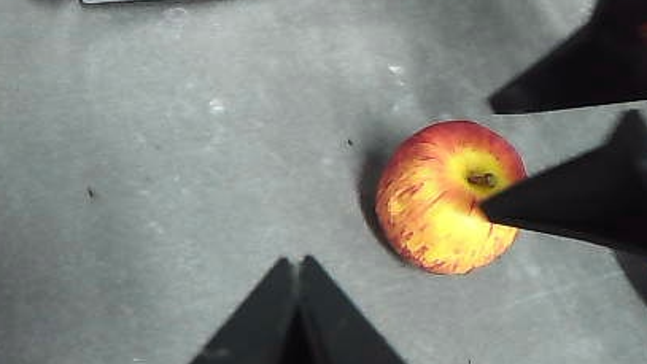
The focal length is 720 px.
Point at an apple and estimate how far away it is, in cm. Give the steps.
Pixel: (453, 164)
Opposite edges: (438, 273), (459, 121)
Size in the image = √((459 - 438)² + (273 - 121)²) = 153 px
Physical size ≈ 7.6 cm
Depth = focal length · physical size / size in the image = 720 · 7.6 / 153 = 35.8 cm
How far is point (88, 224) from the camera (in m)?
0.342
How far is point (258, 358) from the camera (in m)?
0.087
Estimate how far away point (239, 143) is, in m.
0.393
